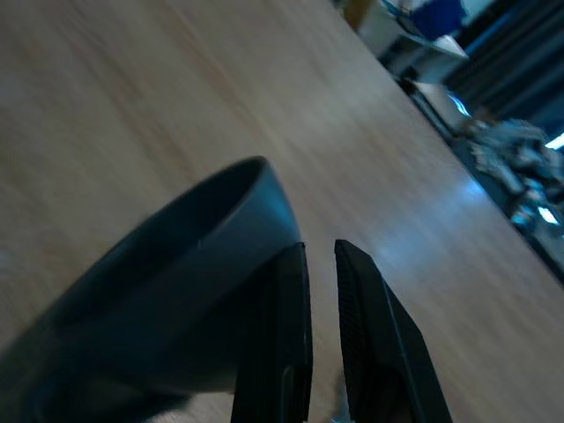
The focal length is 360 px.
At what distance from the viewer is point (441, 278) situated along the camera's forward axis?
1.053ft

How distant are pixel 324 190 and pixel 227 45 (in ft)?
0.522

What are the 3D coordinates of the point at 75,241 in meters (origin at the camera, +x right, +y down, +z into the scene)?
(-0.088, 0.014, 0.152)

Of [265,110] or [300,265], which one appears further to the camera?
[265,110]

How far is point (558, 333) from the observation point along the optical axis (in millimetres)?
422

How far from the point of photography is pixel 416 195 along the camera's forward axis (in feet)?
1.274

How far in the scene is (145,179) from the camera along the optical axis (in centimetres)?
19.0

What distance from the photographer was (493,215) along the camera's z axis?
520mm

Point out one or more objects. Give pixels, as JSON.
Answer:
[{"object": "bowl", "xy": [158, 264]}]

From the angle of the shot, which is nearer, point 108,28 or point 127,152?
point 127,152

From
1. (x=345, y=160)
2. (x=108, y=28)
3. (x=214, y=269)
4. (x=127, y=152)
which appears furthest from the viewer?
(x=345, y=160)

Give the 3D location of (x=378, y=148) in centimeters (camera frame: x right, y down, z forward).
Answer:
(10.8, -6.5, 39.5)

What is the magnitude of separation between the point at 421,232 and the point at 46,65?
1.058 feet

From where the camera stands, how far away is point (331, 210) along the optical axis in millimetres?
277

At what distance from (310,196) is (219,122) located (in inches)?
3.36

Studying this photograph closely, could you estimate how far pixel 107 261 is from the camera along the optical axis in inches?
5.58

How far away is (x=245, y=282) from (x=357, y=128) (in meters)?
0.332

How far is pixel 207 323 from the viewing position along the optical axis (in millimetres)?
89
